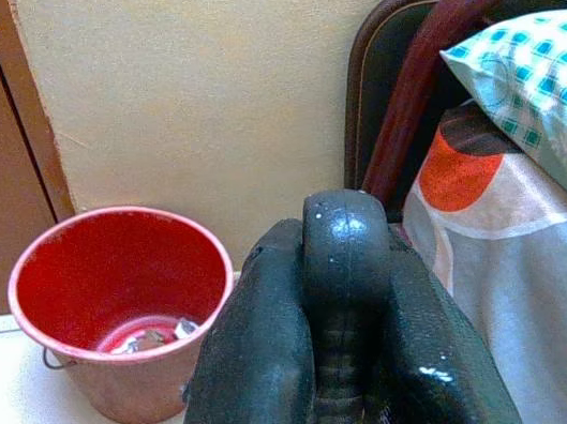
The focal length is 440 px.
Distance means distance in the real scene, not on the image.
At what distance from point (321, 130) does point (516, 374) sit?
411 millimetres

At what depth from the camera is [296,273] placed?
7.0cm

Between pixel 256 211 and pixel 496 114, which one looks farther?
pixel 256 211

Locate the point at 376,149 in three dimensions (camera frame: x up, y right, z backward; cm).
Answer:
(8.5, 12.7, -58.3)

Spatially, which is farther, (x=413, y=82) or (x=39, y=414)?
(x=39, y=414)

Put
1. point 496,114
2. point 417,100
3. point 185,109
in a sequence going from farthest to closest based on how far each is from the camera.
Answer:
point 185,109 → point 417,100 → point 496,114

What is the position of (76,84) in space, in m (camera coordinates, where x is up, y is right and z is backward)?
(0.163, -0.263, -0.556)

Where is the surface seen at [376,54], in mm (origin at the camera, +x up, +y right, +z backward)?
(201, 119, -546)

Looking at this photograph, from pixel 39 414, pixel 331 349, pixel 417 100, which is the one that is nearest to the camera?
pixel 331 349

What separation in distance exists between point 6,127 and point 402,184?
21.17 inches

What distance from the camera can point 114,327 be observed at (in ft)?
2.563

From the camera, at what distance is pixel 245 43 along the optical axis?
1.812ft

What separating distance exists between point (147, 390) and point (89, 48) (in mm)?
465

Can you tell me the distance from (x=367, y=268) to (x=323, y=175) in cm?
65.4

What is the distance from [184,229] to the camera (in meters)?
0.688

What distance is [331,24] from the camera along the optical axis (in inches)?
21.72

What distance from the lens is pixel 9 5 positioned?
486 mm

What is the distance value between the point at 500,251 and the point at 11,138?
622 millimetres

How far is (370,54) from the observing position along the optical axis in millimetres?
547

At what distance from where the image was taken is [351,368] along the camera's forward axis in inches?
2.75

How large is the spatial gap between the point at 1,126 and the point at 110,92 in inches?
6.02

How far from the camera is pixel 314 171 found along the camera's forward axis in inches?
27.80

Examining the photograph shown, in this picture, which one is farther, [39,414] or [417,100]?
[39,414]
